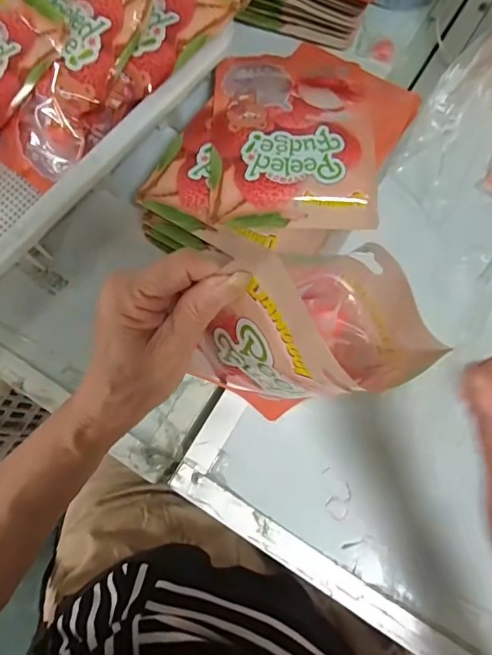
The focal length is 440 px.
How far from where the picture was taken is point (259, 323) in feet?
0.73

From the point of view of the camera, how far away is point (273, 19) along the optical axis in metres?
0.50

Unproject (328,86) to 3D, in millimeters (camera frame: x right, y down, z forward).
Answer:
(87, -254, 464)

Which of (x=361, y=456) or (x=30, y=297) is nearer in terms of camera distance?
(x=361, y=456)

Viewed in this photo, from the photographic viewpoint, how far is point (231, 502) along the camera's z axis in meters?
0.39

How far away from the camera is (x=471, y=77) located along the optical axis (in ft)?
1.46

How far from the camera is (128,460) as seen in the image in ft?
1.33

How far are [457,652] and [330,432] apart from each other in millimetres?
201

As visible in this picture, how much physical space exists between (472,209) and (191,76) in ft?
1.02

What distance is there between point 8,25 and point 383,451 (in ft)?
1.72

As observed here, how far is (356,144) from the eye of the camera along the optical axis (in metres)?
0.43

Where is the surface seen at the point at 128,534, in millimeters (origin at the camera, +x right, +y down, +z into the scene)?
(-127, 224, 479)

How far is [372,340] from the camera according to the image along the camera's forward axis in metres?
0.25

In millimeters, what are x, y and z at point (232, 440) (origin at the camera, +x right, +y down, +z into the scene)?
(-13, 105, 407)

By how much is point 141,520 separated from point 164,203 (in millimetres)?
344

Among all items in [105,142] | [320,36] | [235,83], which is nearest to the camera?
[105,142]

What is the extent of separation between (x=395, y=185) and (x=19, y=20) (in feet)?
1.29

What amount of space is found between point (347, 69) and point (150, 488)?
1.703 feet

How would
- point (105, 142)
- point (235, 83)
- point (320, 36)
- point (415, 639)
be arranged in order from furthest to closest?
point (320, 36) > point (235, 83) > point (105, 142) > point (415, 639)

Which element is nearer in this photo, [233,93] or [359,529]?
[359,529]

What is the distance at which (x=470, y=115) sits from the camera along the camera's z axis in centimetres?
47.0

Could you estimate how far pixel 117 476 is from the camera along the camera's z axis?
542 millimetres

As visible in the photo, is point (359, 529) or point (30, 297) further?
point (30, 297)
